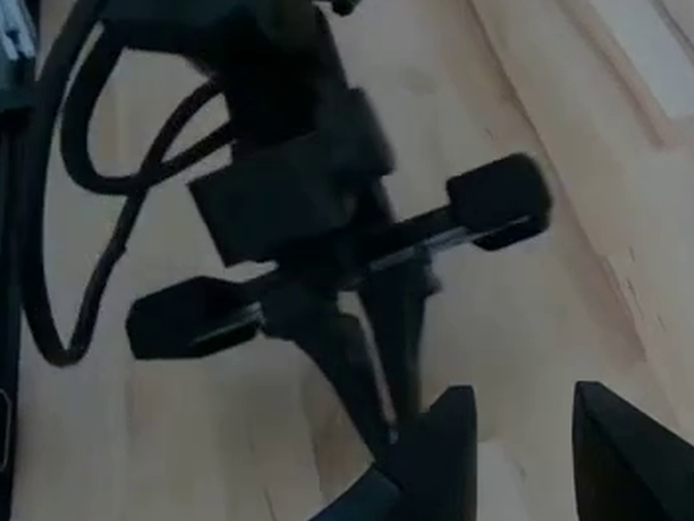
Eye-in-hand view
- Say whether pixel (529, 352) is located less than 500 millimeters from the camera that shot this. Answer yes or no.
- Yes
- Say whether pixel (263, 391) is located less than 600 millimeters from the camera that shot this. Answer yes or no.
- Yes
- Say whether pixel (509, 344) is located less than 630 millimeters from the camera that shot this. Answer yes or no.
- Yes
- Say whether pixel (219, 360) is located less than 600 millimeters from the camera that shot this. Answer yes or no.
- Yes
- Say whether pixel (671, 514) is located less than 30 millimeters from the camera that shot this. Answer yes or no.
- No
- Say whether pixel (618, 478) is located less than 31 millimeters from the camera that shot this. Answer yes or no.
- No
